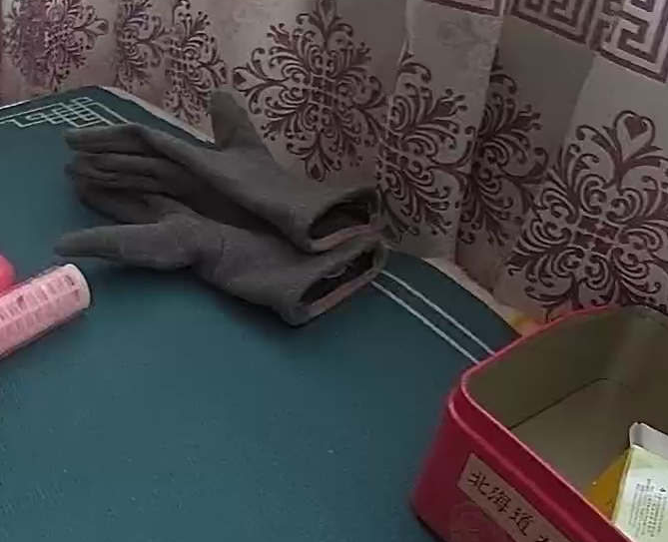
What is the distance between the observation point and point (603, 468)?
0.27 m

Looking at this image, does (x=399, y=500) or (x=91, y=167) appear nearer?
(x=399, y=500)

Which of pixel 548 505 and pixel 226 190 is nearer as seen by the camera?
pixel 548 505

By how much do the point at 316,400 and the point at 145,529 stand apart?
0.10 meters

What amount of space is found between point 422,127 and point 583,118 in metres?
0.09

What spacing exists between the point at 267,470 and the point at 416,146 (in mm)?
206

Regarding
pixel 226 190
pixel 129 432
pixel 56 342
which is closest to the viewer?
pixel 129 432

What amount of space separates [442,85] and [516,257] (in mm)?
106

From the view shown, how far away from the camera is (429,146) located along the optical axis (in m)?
0.35

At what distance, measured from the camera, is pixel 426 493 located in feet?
0.72

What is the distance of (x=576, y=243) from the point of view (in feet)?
1.05

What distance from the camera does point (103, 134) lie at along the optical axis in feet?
1.20

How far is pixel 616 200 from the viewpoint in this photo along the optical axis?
11.60 inches

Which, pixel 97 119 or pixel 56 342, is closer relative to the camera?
pixel 56 342

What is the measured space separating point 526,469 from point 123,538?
5.67 inches

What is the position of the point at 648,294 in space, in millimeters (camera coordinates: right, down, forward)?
(176, 5, 316)

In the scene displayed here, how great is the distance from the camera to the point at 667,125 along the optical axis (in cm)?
26.0

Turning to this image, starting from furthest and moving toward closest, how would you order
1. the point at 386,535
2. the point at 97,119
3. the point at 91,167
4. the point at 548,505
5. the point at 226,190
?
the point at 97,119 → the point at 91,167 → the point at 226,190 → the point at 386,535 → the point at 548,505

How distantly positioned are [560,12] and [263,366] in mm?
247

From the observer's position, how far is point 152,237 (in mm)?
326

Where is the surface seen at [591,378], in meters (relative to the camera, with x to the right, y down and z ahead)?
(0.145, 0.055, 0.321)

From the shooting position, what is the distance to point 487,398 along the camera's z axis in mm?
240

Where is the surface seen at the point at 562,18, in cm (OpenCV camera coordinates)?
(12.0, -14.5, 30.2)
